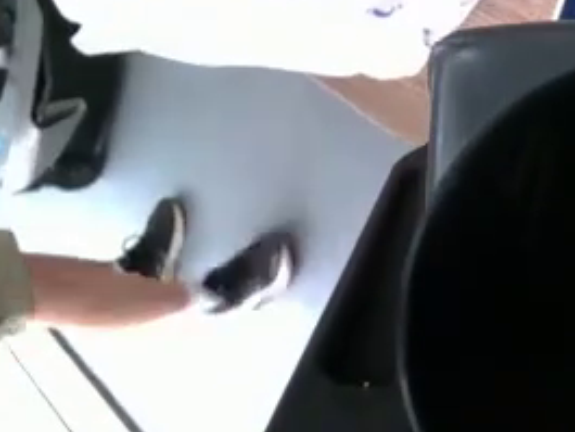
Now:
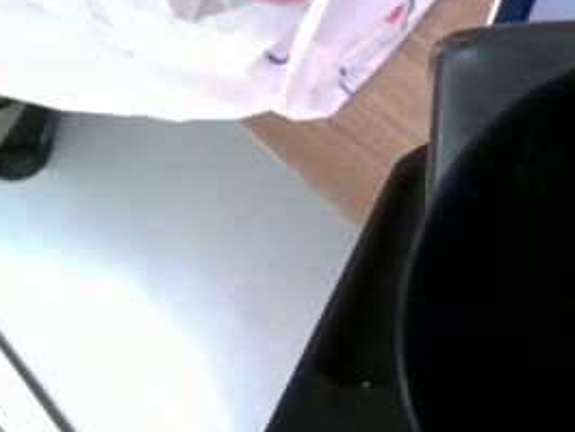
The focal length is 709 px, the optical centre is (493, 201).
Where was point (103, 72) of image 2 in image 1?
[238, 30]
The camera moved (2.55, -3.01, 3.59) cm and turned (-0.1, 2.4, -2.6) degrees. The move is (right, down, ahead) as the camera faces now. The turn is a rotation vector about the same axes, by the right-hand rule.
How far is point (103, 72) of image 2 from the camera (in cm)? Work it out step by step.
Same point in image 1: (238, 30)
Lens distortion: small
With the camera's turn undone = (238, 30) rotated by (0.1, -2.4, 2.6) degrees = (212, 14)
Parallax in x = 212 - 103 = 109 px
Pixels from centre = 212 - 493 = -281 px
Depth = (focal length * move right - pixels from centre * move ahead) / parallax = (709 * 2.55 - (-281) * 3.59) / 109 = (1807.95 - (-1008.79)) / 109 = 2816.74 / 109 = 25.8 cm
